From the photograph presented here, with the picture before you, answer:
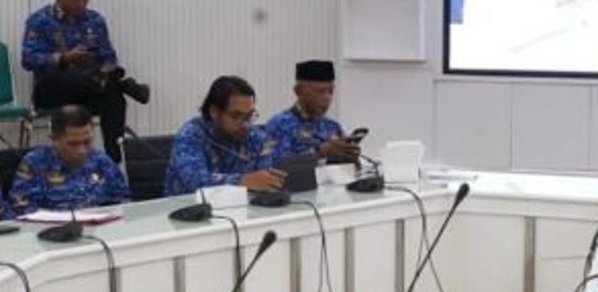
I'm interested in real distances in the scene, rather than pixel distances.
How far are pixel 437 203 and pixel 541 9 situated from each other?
126 inches

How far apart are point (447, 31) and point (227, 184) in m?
3.51

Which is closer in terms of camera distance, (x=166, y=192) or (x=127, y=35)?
(x=166, y=192)

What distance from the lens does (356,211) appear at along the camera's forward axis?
6.42m

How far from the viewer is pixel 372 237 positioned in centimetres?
651

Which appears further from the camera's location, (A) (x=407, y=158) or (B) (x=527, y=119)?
(B) (x=527, y=119)

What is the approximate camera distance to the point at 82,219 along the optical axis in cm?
588

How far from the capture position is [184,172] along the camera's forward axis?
6734mm

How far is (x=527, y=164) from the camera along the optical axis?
9812 mm

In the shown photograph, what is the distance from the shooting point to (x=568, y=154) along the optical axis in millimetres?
9742

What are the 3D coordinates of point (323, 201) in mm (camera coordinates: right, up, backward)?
(84, -190, -6468)

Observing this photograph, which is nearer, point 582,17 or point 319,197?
point 319,197

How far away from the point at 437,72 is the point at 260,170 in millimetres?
3248

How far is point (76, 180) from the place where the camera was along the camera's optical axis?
21.3 feet

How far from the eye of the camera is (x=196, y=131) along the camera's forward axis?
684 centimetres

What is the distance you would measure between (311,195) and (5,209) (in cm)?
106

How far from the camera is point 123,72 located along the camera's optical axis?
9.99m

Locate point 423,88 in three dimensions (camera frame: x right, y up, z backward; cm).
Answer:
(66, 30, -991)

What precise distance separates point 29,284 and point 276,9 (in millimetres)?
5447

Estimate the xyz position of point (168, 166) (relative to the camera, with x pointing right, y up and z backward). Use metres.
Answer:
(-0.48, -0.07, -6.84)

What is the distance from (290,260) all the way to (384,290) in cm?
55
